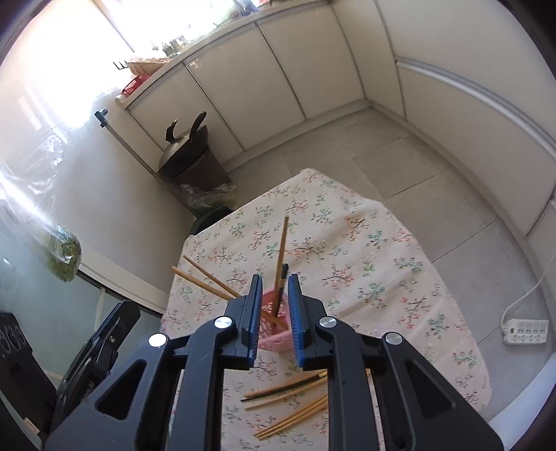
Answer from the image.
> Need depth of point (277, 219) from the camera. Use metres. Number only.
0.500
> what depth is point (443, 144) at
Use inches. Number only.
23.0
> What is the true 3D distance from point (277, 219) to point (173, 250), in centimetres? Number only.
59.5
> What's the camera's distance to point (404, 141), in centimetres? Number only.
81.0
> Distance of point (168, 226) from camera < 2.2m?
yes
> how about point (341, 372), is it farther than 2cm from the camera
yes
